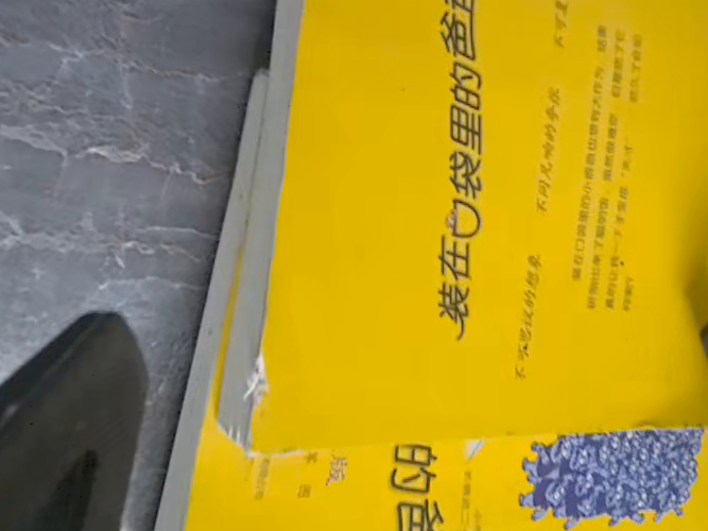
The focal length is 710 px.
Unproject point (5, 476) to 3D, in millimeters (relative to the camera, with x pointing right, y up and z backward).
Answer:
(-35, -19, -76)

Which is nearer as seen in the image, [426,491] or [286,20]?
[286,20]

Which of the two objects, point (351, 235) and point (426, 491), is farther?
point (426, 491)

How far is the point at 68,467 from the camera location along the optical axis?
87mm

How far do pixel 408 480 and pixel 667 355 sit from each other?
0.295 ft

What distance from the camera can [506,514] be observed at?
230 mm

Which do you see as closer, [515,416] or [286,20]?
[286,20]

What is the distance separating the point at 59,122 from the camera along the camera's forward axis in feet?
0.540

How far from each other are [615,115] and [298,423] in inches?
4.74

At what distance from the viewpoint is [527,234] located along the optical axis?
19.6 centimetres

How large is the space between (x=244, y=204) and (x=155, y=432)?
0.059m

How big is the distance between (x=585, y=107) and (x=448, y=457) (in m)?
0.101

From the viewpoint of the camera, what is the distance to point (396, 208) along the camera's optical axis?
0.583ft

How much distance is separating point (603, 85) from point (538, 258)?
0.051 m

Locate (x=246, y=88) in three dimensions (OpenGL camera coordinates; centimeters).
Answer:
(-2.8, 4.4, -18.4)

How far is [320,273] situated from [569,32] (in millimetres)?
95

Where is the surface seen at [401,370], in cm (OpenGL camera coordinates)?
(1.2, -2.3, -18.5)

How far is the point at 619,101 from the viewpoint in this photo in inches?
8.04

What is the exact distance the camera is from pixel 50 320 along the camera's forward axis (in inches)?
6.83

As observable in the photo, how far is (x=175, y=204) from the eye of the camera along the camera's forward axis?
7.15 inches

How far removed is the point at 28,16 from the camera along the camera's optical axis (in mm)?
156
